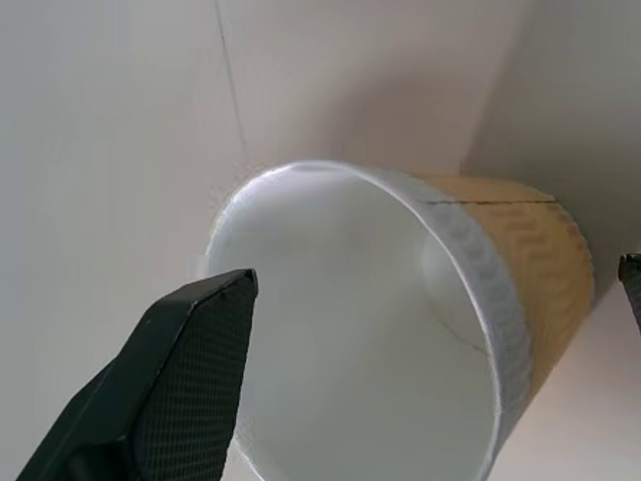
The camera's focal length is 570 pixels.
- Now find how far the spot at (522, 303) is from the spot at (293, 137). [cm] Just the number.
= 13.5
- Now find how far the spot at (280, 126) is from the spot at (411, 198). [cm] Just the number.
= 13.4
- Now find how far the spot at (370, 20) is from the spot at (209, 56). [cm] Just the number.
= 8.7
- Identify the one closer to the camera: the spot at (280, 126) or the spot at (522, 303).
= spot at (522, 303)
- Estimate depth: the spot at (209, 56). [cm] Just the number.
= 24.6
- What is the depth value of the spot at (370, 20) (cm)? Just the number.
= 18.7
